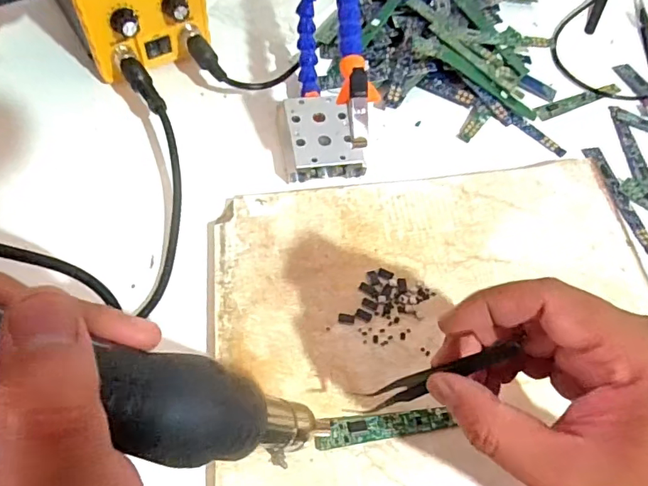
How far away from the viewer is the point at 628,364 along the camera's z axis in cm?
17.9

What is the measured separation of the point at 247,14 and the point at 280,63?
68 millimetres

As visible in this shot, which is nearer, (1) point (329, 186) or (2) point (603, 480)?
(2) point (603, 480)

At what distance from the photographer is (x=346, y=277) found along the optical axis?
326 mm

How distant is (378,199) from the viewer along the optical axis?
361mm

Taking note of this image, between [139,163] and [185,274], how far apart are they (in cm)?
10.4

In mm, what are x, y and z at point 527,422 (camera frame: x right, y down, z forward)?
(80, 71, 198)

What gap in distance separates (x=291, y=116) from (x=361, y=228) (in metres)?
0.104

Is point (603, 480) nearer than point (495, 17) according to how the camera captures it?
Yes

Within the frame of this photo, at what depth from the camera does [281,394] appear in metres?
0.286

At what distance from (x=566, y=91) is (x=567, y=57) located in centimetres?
4.8

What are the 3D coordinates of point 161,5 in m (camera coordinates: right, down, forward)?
(-0.123, -0.180, 0.370)

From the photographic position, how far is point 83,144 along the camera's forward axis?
375mm

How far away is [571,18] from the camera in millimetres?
504

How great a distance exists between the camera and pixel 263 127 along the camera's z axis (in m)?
0.395

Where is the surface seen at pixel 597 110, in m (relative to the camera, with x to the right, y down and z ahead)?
(0.240, -0.117, 0.442)

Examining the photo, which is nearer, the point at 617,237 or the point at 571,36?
the point at 617,237

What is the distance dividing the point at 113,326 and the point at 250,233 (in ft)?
0.577

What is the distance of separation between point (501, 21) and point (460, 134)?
13.9cm

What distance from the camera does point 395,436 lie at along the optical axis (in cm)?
28.0

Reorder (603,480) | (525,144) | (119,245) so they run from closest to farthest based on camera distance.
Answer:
(603,480) → (119,245) → (525,144)

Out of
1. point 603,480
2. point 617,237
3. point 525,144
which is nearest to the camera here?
point 603,480

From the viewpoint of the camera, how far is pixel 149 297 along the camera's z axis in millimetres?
313
